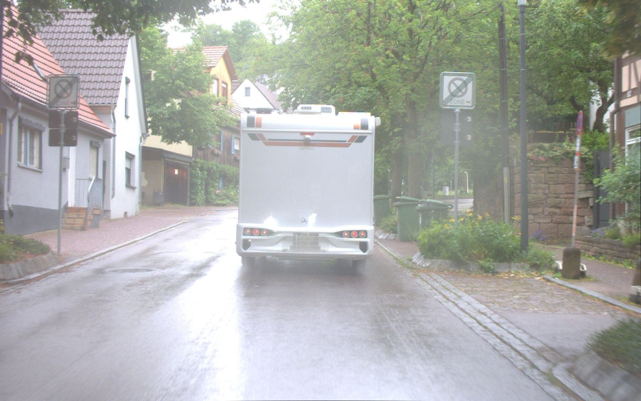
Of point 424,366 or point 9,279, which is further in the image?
point 9,279

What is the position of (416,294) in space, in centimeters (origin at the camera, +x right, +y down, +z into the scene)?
(136, 135, 1595)

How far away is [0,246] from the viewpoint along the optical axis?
55.5ft

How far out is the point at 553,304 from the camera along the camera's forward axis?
49.1 ft

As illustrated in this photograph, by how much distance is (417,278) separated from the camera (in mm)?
18398

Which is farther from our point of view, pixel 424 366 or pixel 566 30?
pixel 566 30

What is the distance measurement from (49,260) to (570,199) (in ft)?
50.0

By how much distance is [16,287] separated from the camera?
53.2 ft

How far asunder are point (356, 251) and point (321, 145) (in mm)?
1751

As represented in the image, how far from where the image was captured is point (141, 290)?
51.1ft

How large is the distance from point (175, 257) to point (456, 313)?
32.5 ft

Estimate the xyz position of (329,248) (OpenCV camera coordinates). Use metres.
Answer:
(0.17, 0.81, 18.11)

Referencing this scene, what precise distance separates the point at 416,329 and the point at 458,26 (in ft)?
64.9

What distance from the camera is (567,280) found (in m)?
18.0

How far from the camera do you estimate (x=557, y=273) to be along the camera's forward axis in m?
19.2

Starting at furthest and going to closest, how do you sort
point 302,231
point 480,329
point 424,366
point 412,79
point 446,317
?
point 412,79 > point 302,231 > point 446,317 > point 480,329 > point 424,366

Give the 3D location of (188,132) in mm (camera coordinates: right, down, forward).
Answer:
(-6646, -3234, 58705)

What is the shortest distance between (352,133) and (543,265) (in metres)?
4.08

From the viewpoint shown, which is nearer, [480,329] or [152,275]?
[480,329]

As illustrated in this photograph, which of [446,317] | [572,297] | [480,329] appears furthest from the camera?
[572,297]

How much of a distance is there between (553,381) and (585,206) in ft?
69.6

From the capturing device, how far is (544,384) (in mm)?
8753

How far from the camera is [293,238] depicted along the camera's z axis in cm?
1811
